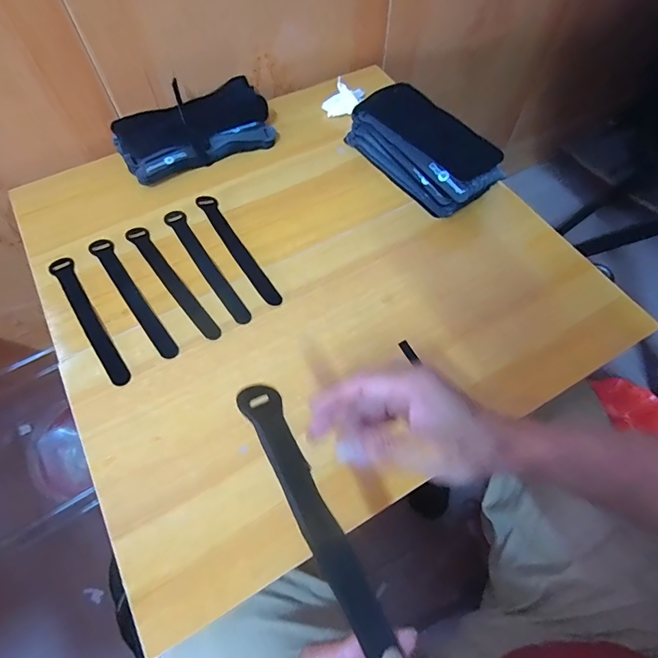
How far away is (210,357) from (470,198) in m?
0.36

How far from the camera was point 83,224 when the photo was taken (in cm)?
54.1

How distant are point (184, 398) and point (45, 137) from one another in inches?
17.28

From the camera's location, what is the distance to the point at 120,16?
502mm

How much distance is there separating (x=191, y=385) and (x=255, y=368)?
68 millimetres

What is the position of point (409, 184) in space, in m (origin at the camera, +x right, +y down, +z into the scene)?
(0.106, -0.192, 0.552)

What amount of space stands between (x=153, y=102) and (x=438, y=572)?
0.91 metres

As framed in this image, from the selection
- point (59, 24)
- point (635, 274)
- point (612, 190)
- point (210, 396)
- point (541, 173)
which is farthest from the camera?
point (541, 173)

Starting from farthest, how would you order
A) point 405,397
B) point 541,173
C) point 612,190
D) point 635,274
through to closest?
point 541,173 > point 612,190 > point 635,274 > point 405,397

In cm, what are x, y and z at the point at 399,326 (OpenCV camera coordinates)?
(7.9, -0.3, 46.9)

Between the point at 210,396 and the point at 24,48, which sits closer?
the point at 210,396

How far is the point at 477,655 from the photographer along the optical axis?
41.5 cm

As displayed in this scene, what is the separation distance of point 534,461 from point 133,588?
0.33 metres

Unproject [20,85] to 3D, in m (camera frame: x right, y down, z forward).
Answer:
(-0.385, -0.305, 0.526)

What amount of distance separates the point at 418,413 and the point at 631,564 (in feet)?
1.03

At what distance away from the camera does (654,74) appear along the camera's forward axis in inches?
37.27

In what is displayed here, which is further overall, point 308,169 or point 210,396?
point 308,169

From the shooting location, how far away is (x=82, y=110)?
570 millimetres

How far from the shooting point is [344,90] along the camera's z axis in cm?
63.6

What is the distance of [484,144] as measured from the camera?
0.51m

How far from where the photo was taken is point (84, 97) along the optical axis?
55.9 centimetres

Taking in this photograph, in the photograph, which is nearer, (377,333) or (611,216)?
(377,333)

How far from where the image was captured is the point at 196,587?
34.7 centimetres
